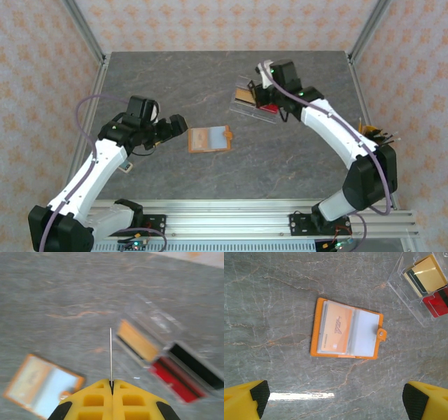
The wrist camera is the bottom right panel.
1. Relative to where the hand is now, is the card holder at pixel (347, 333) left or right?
right
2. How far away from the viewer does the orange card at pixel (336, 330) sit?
0.258 meters
